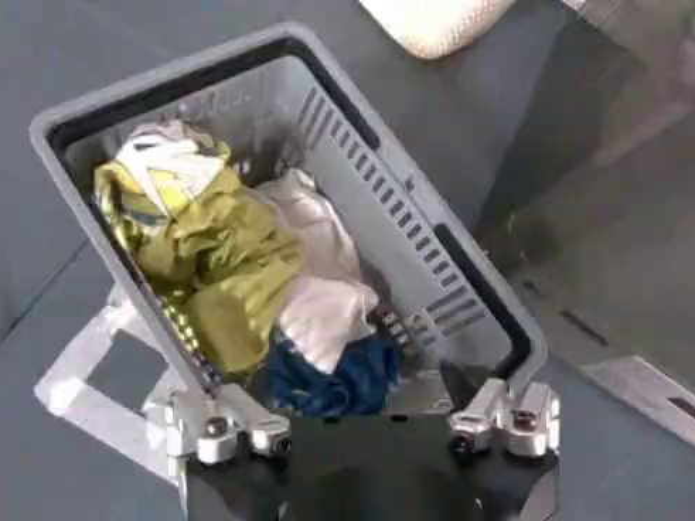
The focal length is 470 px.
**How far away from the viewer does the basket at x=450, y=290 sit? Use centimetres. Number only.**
50.7

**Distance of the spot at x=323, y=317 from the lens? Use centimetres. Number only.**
50.2

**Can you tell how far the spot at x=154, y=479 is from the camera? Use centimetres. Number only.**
52.1

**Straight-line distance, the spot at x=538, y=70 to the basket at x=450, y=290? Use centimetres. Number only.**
68.7

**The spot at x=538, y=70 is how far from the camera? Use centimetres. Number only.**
96.9

